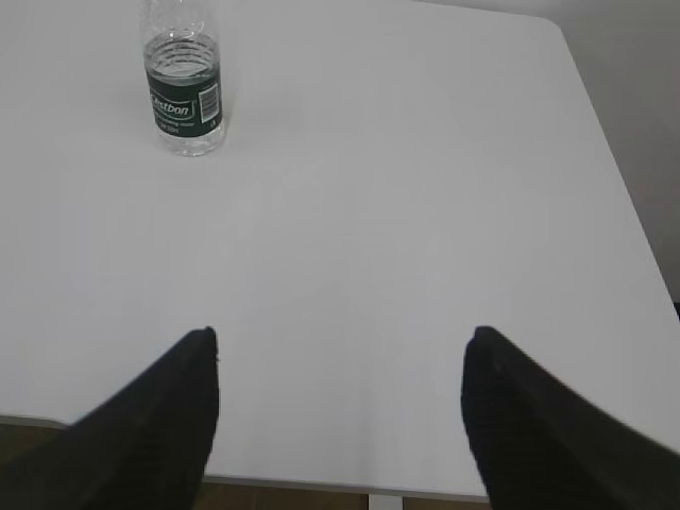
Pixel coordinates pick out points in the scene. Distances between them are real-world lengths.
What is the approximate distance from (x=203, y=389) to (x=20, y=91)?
0.499m

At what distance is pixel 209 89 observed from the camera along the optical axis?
1.384ft

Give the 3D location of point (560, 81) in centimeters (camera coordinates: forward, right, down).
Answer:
(62.0, 25.7, -18.2)

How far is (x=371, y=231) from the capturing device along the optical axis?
1.456 feet

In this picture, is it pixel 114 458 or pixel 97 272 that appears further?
pixel 97 272

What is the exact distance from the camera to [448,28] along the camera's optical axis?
66.2 cm

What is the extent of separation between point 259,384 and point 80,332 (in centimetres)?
12.8

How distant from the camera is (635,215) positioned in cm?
49.5

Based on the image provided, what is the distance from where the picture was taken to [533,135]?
0.551 meters

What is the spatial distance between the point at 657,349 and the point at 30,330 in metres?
0.457

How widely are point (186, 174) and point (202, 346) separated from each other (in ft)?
1.233

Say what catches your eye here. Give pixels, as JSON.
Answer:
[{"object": "Yibao mineral water", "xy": [183, 86]}]

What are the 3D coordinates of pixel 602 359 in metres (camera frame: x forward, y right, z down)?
(0.395, 0.196, 0.093)

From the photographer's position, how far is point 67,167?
44.3cm

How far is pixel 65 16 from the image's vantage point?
56.7 cm

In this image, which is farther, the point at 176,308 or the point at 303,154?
the point at 303,154

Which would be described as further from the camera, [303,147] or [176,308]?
[303,147]

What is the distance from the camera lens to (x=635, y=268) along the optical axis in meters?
0.455
